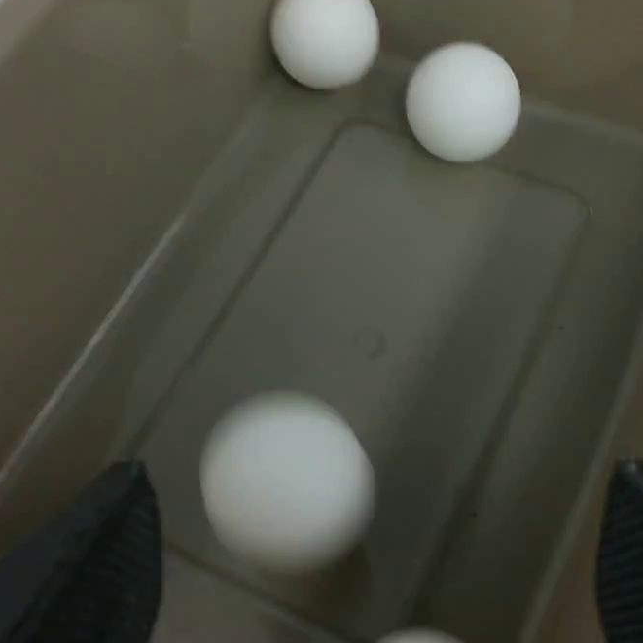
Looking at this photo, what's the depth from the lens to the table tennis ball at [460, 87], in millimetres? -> Roughly 287 millimetres.
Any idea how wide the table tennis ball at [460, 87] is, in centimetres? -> Roughly 3.8 centimetres.
